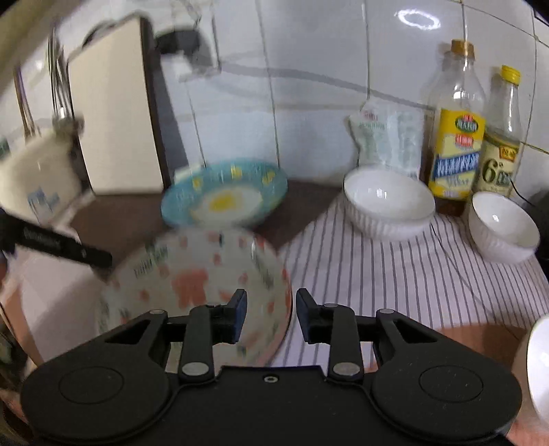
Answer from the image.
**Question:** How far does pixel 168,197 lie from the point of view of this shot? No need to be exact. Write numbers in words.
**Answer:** Three hundred ninety-two millimetres.

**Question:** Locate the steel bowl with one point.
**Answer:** Not in this picture.

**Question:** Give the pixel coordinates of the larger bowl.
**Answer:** 389,204

